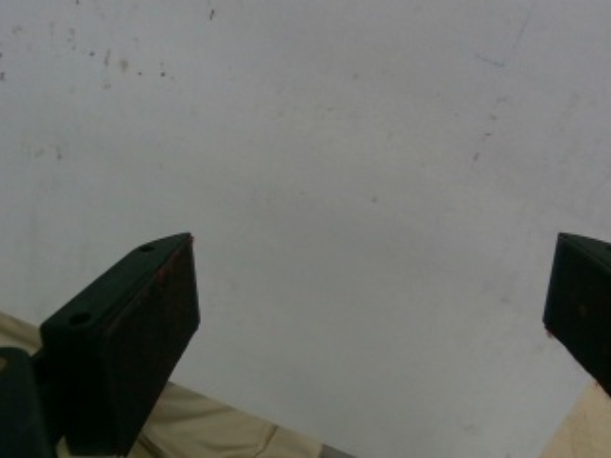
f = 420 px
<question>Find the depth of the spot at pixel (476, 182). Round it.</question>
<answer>21 cm</answer>
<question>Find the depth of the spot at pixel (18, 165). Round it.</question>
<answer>26 cm</answer>
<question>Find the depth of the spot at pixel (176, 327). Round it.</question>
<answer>9 cm</answer>
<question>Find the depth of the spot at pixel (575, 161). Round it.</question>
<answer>20 cm</answer>
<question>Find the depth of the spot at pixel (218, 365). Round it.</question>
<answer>28 cm</answer>
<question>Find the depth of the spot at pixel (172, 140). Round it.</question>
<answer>24 cm</answer>
